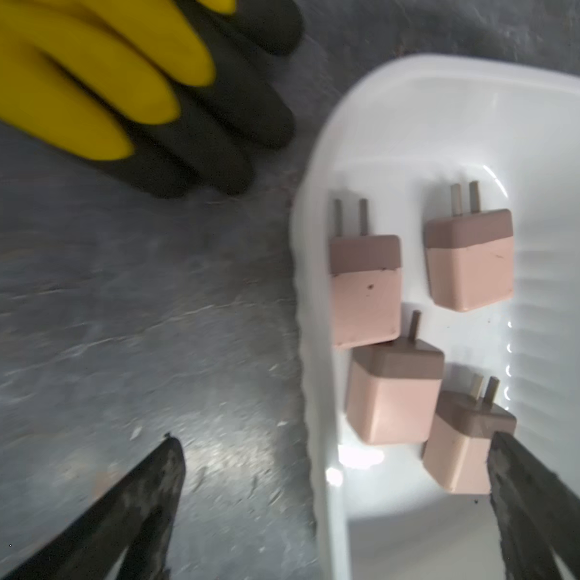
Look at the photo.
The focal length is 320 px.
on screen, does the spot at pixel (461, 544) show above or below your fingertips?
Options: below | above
below
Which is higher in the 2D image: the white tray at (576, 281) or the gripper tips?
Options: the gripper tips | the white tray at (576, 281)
the white tray at (576, 281)
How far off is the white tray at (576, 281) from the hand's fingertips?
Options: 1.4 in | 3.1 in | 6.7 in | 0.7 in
6.7 in
